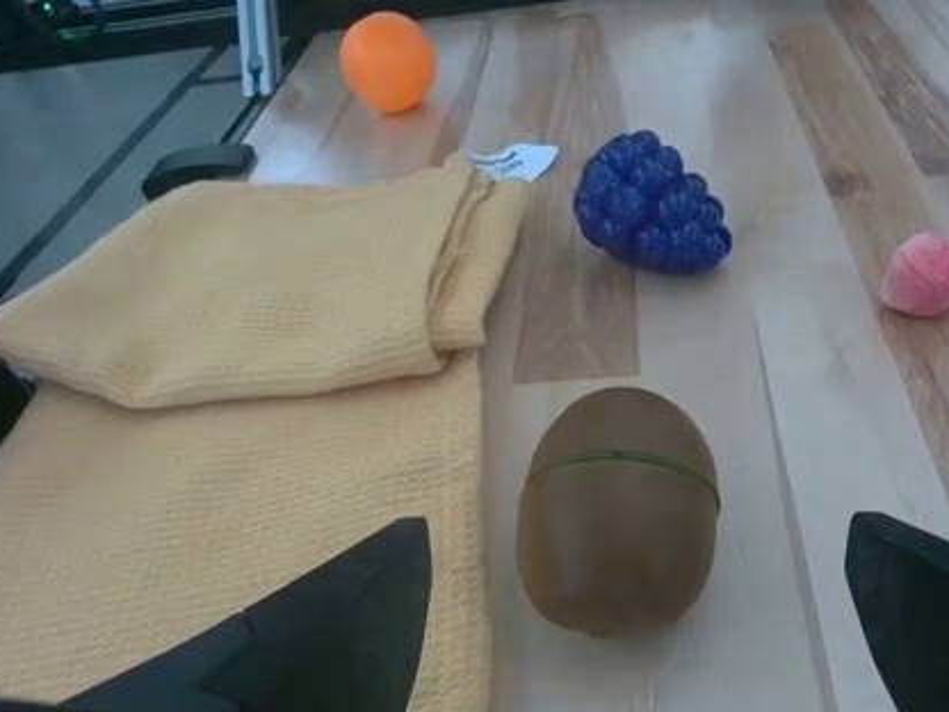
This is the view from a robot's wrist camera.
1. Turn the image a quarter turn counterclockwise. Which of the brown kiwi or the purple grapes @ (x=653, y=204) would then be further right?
the brown kiwi
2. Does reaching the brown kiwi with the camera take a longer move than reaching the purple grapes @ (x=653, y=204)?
no
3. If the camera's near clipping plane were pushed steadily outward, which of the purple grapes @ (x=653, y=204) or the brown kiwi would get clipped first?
the brown kiwi
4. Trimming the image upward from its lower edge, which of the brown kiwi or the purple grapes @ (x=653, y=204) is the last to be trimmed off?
the purple grapes
